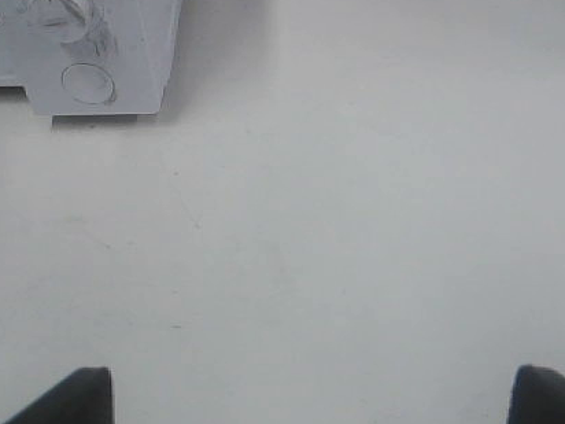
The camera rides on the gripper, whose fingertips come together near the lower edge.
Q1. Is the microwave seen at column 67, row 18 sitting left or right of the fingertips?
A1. left

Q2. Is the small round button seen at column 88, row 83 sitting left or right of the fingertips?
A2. left

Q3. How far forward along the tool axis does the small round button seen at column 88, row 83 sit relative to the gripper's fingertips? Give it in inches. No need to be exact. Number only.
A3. 16

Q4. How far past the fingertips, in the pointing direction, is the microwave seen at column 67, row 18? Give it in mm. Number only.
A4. 351

